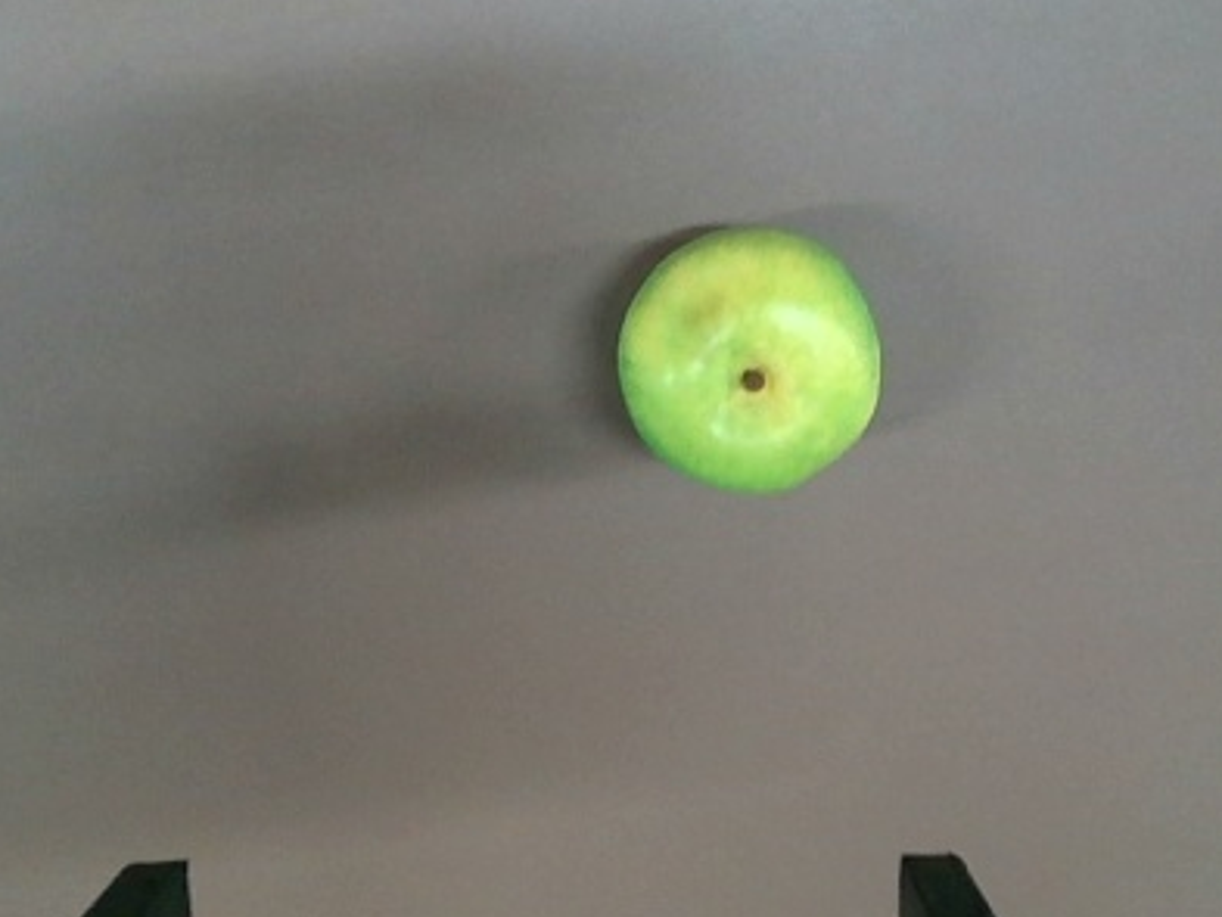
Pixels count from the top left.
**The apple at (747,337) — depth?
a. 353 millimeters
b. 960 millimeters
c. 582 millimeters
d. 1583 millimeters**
a. 353 millimeters

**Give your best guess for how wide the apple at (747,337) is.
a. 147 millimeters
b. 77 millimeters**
b. 77 millimeters

